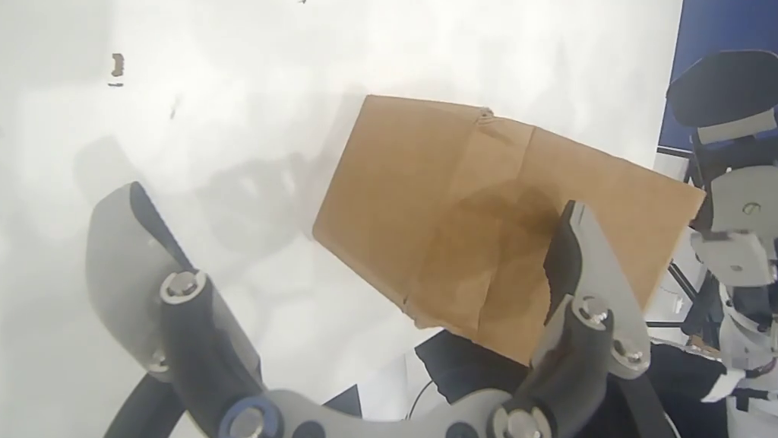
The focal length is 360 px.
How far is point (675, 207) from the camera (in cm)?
12.2
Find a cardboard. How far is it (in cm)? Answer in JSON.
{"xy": [445, 203], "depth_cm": 13.6}
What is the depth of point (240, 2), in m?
0.144
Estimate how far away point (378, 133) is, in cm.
16.7
